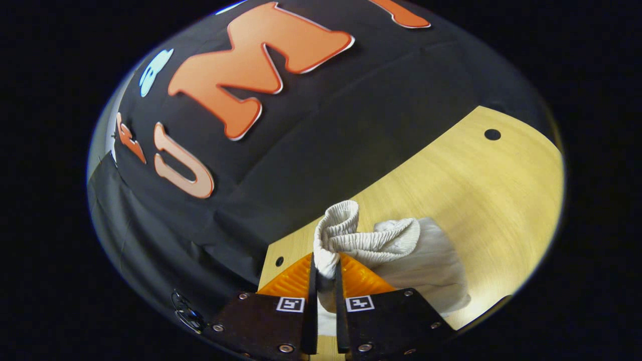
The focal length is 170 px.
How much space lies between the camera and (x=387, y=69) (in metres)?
0.291

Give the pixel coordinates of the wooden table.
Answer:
(481,195)

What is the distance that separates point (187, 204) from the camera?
540 millimetres

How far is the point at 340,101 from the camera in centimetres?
35.3

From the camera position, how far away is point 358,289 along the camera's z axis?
0.218ft

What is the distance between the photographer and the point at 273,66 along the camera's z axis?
28.2cm

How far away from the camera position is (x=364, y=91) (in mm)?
336

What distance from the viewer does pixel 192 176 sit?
47.0 centimetres

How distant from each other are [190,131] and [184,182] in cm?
26.2

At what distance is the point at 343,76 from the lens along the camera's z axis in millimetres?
311

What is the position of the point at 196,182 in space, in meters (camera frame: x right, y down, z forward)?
(-0.492, -0.010, 0.485)

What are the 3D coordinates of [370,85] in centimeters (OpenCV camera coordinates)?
(12.6, -28.8, 32.6)
